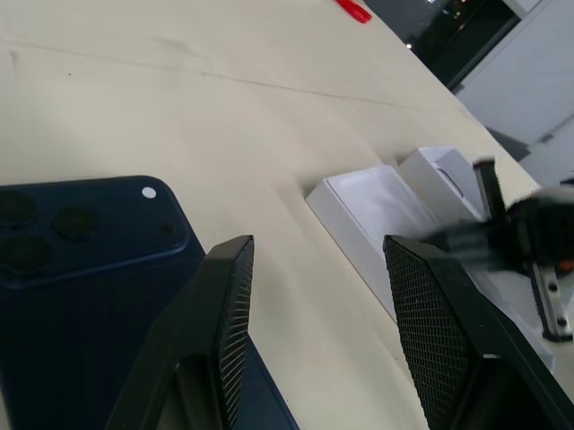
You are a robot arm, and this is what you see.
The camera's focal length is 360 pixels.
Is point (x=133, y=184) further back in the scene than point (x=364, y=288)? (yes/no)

No.

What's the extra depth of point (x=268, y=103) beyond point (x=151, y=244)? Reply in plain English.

I'd say 13.8 cm.

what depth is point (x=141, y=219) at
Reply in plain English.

Depth: 14.6 cm.

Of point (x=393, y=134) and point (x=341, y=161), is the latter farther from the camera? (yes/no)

No.

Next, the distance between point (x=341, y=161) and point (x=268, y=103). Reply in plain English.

Estimated: 7.4 cm.

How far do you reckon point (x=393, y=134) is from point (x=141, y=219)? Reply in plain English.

About 30.4 cm apart.

